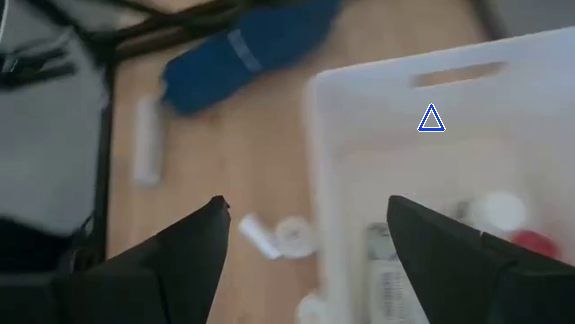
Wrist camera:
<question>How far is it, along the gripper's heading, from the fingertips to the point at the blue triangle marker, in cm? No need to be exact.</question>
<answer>Something like 30 centimeters.</answer>
